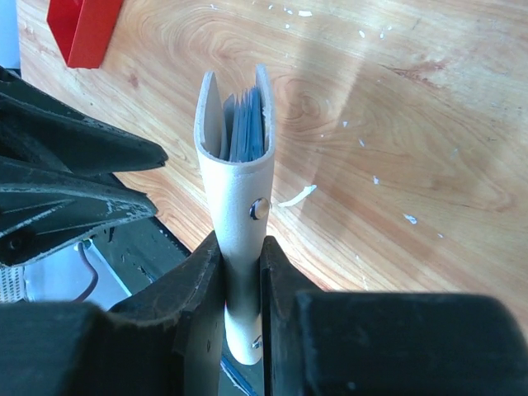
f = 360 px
Taking the red block at (80, 18) as reference, does the card holder at (240, 210) lie to the right or left of it in the picture? -> right
Up or down in the image: which way must the card holder at (240, 210) move to reach the red block at (80, 18)? -> up
So to get the red block at (80, 18) to the card holder at (240, 210), are we moving it closer to the camera or farther from the camera? -> closer
